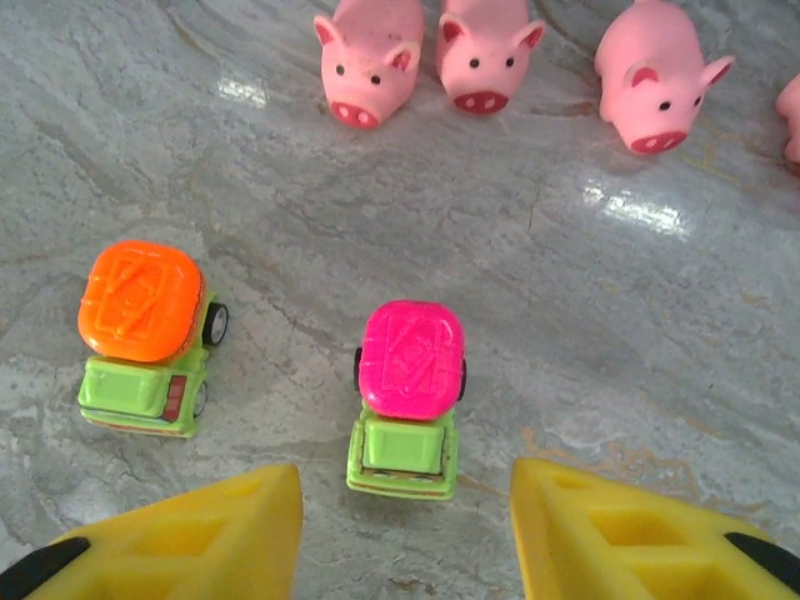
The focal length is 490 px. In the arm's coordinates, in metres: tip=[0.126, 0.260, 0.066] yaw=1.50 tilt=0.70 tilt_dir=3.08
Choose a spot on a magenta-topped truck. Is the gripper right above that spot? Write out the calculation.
Magenta-topped truck: at (409, 400)
Spot straight below the gripper: (407, 474)
Offset right in the picture ≈ 0.001 m
Offset up in the picture ≈ 0.017 m
Picture right, in the arm's axes = (cos(yaw), sin(yaw)) = (cos(1.50), sin(1.50)) = (0.071, 0.997)
Picture up, in the arm's axes = (-sin(yaw), cos(yaw)) = (-0.997, 0.071)
Move = offset right * picture right + offset up * picture up = 0.001 * (0.071, 0.997) + 0.017 * (-0.997, 0.071) = (-0.017, 0.002) m
Goal = tip + move = (0.126, 0.260) + (-0.017, 0.002) = (0.109, 0.262) m
Distance to move = sqrt((-0.017)^2 + 0.002^2) = 0.017 m
Lined up (within 0.02 m)? 0.017 < 0.02, so yes
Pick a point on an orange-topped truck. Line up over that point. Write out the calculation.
Orange-topped truck: at (141, 331)
Spot straight below the gripper: (407, 474)
Offset right in the picture ≈ -0.062 m
Offset up in the picture ≈ 0.033 m
Picture right, in the arm's axes = (cos(yaw), sin(yaw)) = (cos(1.50), sin(1.50)) = (0.071, 0.997)
Picture up, in the arm's axes = (-sin(yaw), cos(yaw)) = (-0.997, 0.071)
Move = offset right * picture right + offset up * picture up = -0.062 * (0.071, 0.997) + 0.033 * (-0.997, 0.071) = (-0.037, -0.059) m
Goal = tip + move = (0.126, 0.260) + (-0.037, -0.059) = (0.089, 0.201) m
Distance to move = sqrt((-0.037)^2 + (-0.059)^2) = 0.070 m
Lined up already (within 0.02 m)? 0.070 >= 0.02, so no
